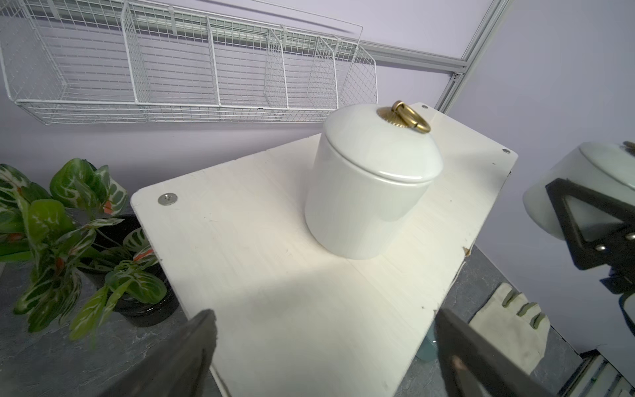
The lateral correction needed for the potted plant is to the left.
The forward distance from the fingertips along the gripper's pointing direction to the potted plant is 6.8in.
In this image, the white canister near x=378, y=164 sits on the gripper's right.
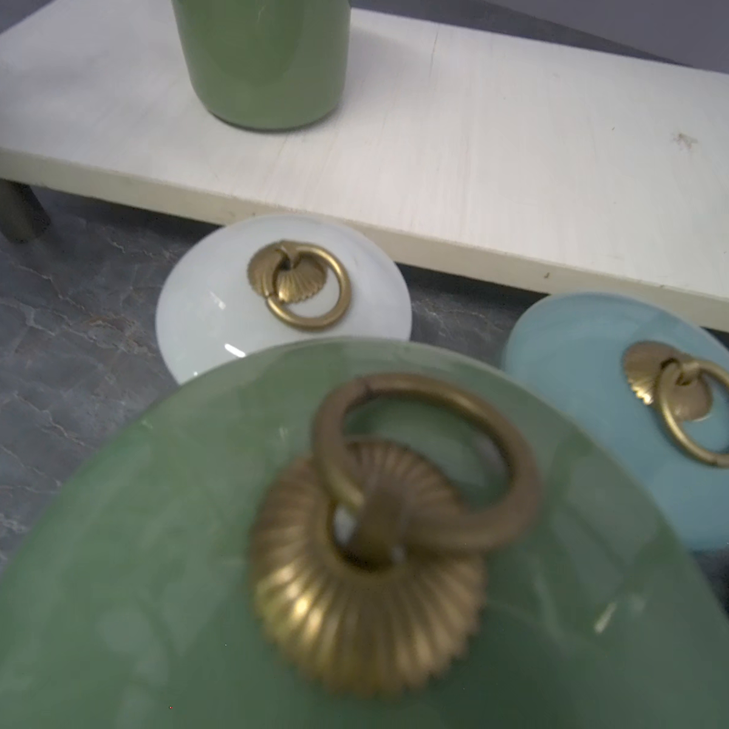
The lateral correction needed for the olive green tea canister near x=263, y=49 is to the left.
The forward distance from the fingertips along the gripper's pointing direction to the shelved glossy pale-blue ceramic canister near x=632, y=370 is 1.2in.
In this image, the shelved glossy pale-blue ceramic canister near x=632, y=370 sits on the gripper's right.
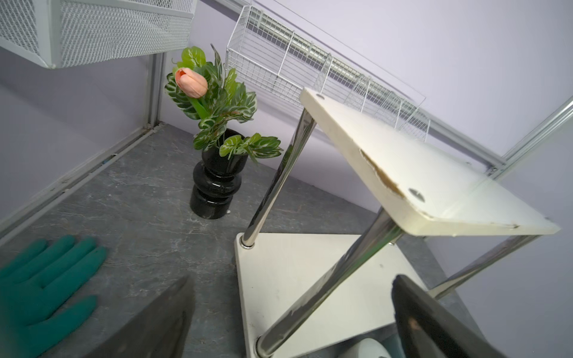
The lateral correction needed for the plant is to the left.
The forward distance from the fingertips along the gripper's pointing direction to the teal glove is 4.8in.
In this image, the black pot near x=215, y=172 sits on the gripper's left.
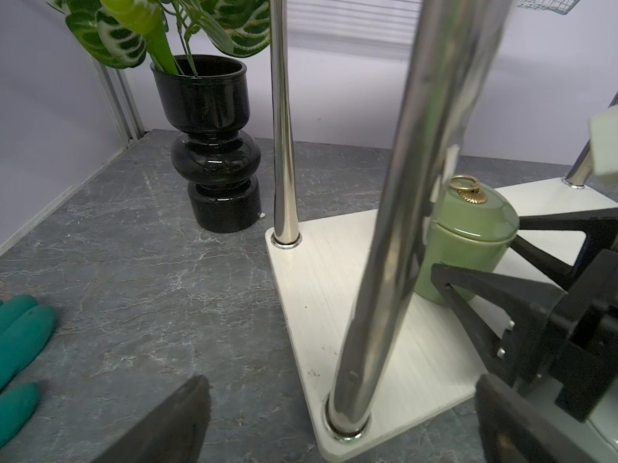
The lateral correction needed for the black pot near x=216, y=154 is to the left.
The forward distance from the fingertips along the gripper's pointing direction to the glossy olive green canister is 4.1in.
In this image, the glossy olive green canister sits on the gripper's right.
